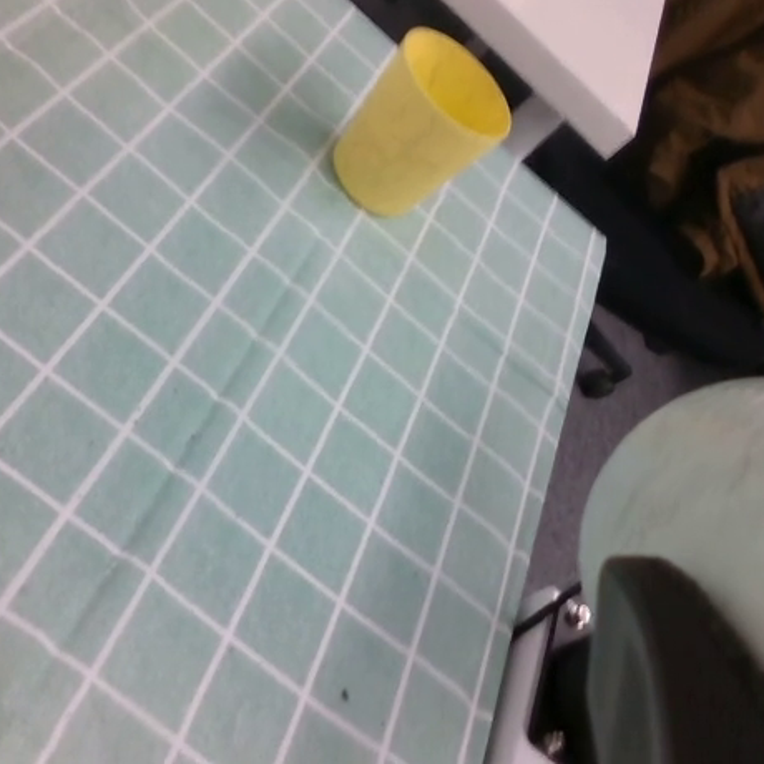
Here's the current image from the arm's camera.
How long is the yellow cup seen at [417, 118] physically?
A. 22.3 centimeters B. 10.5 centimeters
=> B. 10.5 centimeters
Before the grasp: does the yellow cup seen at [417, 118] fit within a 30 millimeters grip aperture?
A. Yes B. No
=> B. No
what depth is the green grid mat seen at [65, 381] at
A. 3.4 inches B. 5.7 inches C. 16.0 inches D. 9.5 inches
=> C. 16.0 inches
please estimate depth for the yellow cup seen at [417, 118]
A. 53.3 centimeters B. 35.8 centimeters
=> A. 53.3 centimeters
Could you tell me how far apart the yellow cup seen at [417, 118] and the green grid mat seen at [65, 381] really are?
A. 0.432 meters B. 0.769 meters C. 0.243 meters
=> C. 0.243 meters
